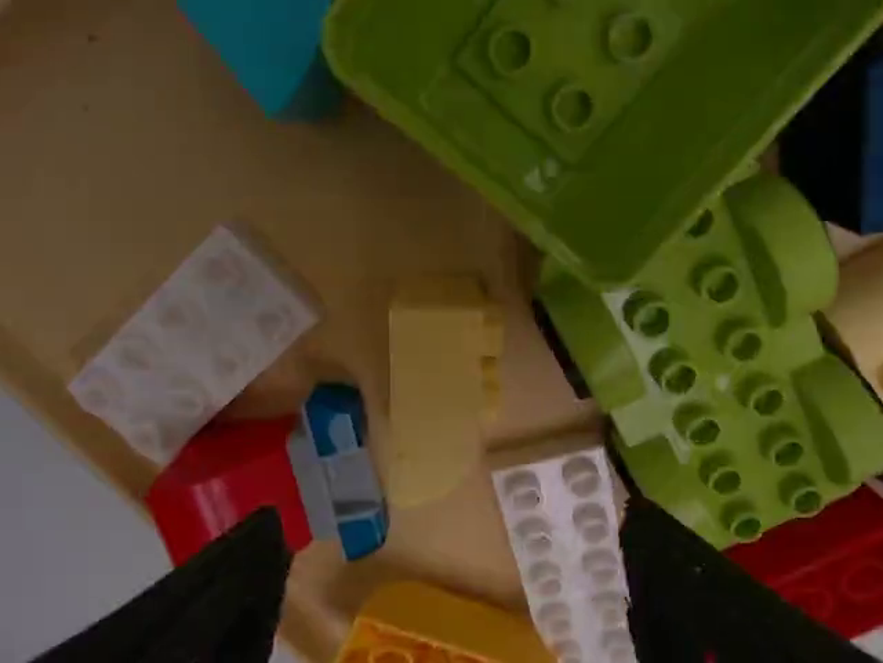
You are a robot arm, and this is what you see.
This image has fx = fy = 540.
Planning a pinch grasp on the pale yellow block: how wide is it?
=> 2.4 cm.
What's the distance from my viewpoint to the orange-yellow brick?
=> 15.4 cm.
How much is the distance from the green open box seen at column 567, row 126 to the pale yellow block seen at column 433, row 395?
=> 6.2 cm.
